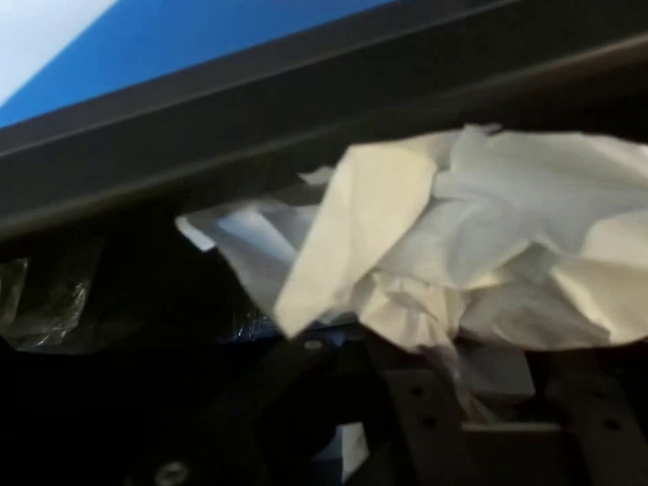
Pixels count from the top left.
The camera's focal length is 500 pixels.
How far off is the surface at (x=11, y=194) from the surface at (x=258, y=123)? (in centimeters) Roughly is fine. 6
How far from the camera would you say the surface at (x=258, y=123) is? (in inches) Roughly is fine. 4
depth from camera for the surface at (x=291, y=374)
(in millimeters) 108
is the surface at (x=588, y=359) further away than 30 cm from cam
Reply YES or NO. NO
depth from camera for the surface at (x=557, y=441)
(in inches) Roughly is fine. 3
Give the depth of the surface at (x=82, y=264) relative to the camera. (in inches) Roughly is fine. 12
